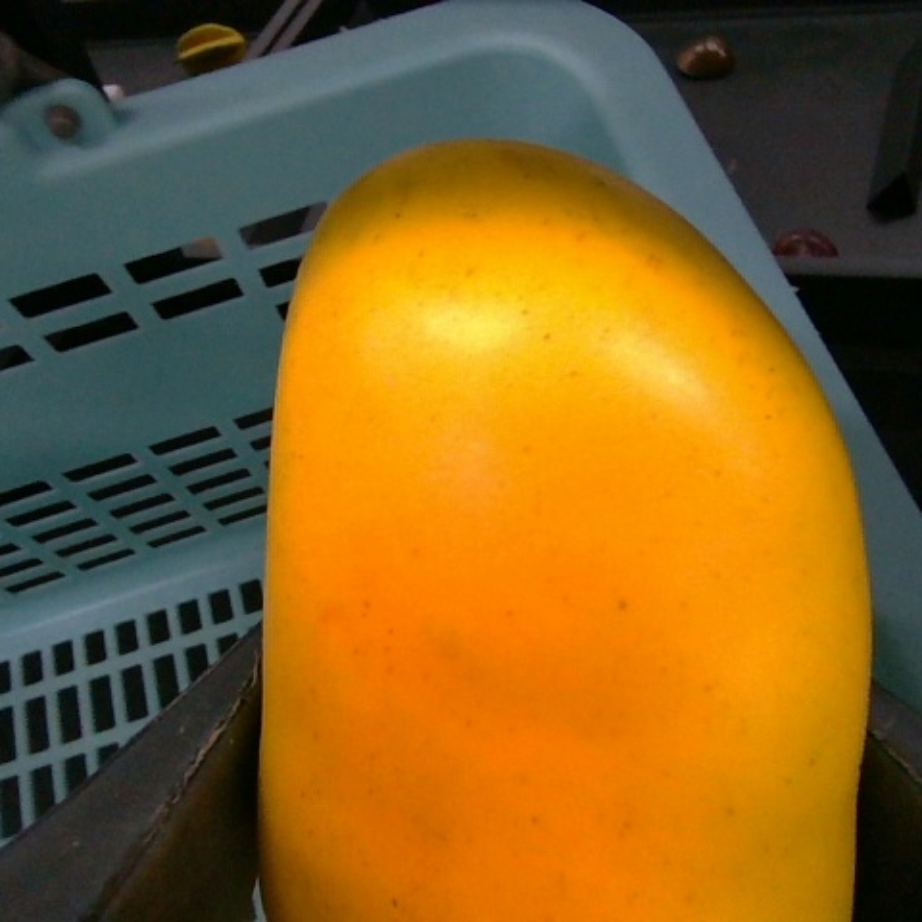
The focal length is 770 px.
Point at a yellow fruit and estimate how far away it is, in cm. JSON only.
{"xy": [569, 613], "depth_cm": 6.3}
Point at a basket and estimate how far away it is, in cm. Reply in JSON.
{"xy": [70, 298], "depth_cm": 20.0}
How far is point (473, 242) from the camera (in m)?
0.068
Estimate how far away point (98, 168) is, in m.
0.174
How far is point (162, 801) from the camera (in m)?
0.064
